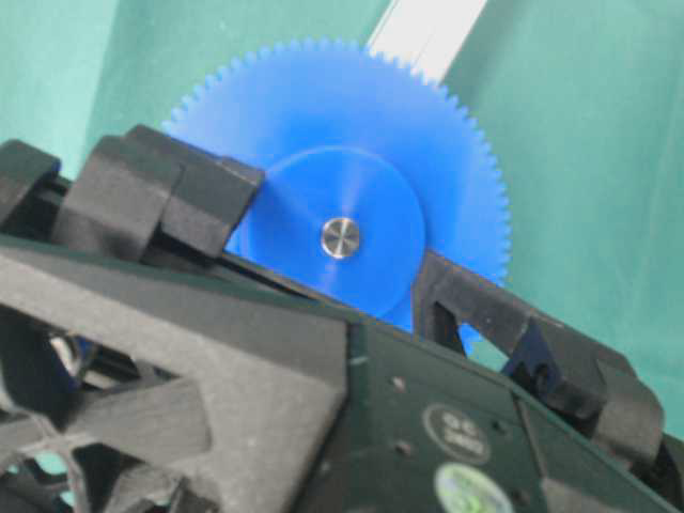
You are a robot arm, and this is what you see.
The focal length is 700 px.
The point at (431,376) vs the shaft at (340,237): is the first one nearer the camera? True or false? True
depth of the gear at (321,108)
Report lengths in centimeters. Roughly 16.7 centimeters.
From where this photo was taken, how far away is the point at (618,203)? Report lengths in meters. It's 0.255 meters away.
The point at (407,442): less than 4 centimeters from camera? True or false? False
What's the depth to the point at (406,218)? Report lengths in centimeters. That's 17.3 centimeters.
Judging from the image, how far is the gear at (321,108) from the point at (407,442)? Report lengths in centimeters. Best guess: 10.2 centimeters.
